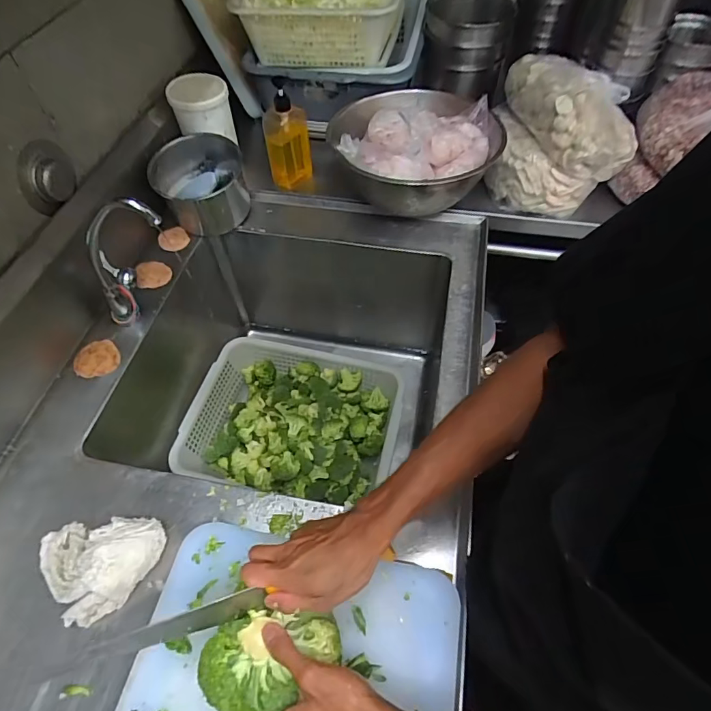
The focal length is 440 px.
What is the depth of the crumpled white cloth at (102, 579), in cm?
54.3
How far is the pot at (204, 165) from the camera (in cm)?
89.1
